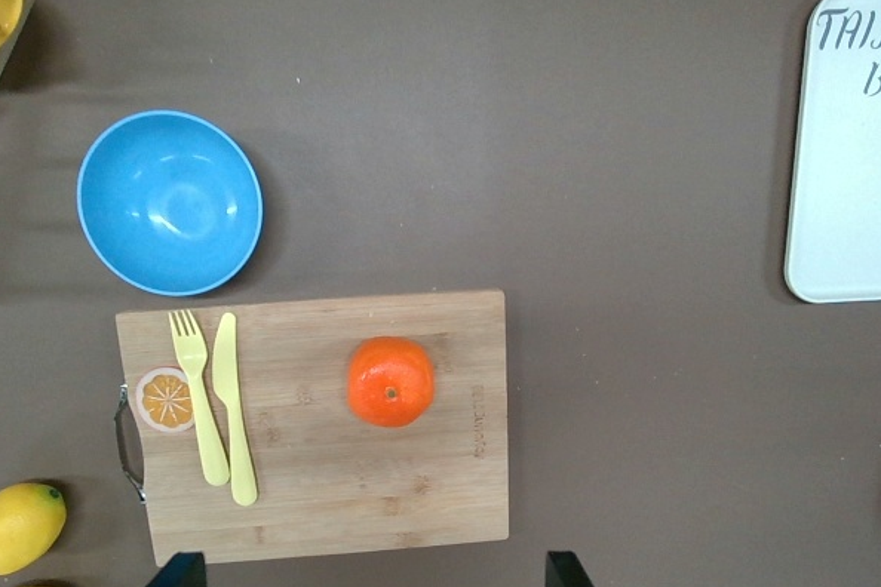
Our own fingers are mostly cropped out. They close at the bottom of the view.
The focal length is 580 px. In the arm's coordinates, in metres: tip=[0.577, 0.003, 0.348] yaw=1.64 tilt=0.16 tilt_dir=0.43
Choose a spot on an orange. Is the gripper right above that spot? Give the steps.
Orange: pixel (390, 378)
Where the gripper would land: (379, 328)
Gap right in the picture ≈ 0.007 m
Gap up in the picture ≈ -0.028 m
Picture right, in the arm's axes = (cos(yaw), sin(yaw)) = (cos(1.64), sin(1.64)) = (-0.069, 0.998)
Picture up, in the arm's axes = (-sin(yaw), cos(yaw)) = (-0.998, -0.069)
Move = gap right × picture right + gap up × picture up = 0.007 × (-0.069, 0.998) + (-0.028) × (-0.998, -0.069) = (0.027, 0.009) m
Target = tip + move = (0.577, 0.003) + (0.027, 0.009) = (0.604, 0.012) m
Distance to move = √(0.027² + 0.009²) = 0.028 m
Lined up (within 0.02 m)? 0.028 ≥ 0.02, so no
